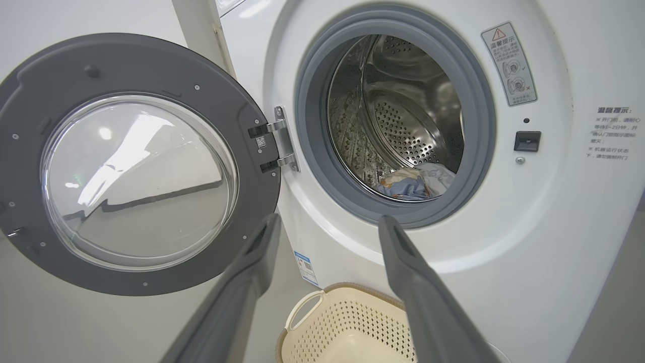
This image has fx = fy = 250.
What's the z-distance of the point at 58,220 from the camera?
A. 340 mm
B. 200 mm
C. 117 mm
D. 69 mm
A. 340 mm
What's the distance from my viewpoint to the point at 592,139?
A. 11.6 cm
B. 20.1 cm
B. 20.1 cm
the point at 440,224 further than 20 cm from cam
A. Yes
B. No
A. Yes
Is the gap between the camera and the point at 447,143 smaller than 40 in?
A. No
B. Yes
B. Yes
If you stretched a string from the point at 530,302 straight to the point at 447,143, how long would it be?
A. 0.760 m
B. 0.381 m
B. 0.381 m
